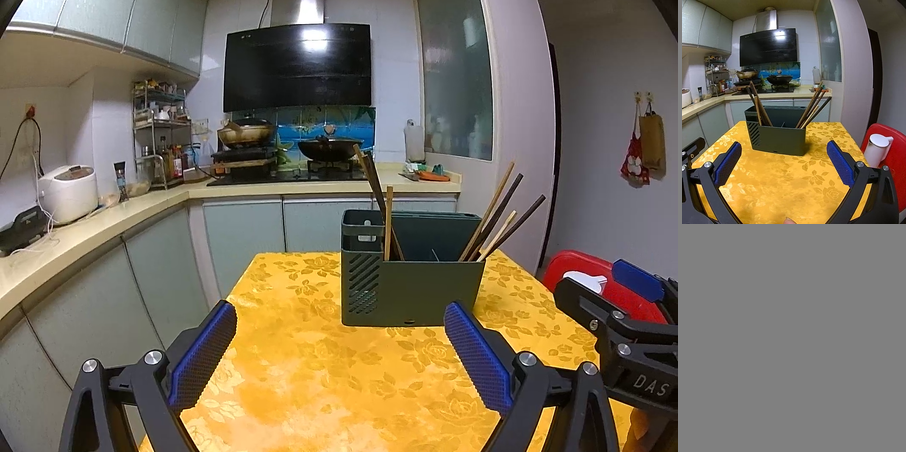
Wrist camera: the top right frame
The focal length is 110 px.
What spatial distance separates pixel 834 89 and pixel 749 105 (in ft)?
2.881

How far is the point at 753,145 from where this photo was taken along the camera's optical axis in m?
0.380

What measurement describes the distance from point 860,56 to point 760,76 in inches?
53.80

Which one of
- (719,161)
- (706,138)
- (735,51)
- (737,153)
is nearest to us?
(719,161)

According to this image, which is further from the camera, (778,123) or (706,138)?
(706,138)

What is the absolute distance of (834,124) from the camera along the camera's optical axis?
0.600m

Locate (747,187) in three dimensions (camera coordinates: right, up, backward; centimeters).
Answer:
(-12.1, -21.0, -21.5)

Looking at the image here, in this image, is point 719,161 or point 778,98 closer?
point 719,161

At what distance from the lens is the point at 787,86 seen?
51.18 inches

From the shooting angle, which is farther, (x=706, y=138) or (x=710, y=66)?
(x=710, y=66)

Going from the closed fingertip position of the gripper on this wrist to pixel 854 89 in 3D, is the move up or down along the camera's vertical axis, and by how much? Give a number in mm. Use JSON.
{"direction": "up", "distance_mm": 215}

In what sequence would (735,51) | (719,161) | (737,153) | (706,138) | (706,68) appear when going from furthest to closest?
(735,51) → (706,68) → (706,138) → (737,153) → (719,161)

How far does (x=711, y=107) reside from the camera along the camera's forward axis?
2.672 ft

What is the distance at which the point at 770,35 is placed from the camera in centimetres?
117.9

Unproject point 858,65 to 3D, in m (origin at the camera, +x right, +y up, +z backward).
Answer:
(0.528, 0.362, -0.672)

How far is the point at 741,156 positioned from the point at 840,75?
34.30 inches

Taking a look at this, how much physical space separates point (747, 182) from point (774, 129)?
190 mm

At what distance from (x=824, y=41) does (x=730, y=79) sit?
4.969 ft

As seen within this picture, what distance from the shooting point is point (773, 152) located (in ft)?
1.226

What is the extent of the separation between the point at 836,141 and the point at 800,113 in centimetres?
22.6

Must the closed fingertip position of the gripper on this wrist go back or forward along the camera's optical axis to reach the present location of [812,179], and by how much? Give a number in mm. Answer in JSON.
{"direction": "forward", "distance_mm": 131}

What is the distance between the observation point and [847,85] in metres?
0.729

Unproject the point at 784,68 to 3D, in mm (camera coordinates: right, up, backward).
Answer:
(-134, 649, -1465)

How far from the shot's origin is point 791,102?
41.61 inches

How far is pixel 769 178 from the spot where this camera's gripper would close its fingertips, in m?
0.212

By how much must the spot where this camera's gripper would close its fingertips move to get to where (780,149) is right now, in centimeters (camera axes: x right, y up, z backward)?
(-3.6, -9.5, -23.4)

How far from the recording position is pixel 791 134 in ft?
1.091
